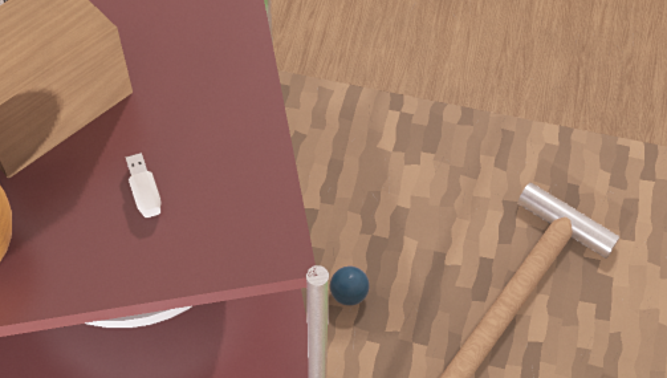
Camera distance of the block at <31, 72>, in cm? 56.3 centimetres.
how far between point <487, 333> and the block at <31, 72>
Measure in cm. 68.2 centimetres.
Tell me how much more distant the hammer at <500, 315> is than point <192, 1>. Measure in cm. 50.3 centimetres.
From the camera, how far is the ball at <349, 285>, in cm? 115.8 centimetres.
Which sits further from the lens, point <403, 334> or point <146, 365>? Point <403, 334>.
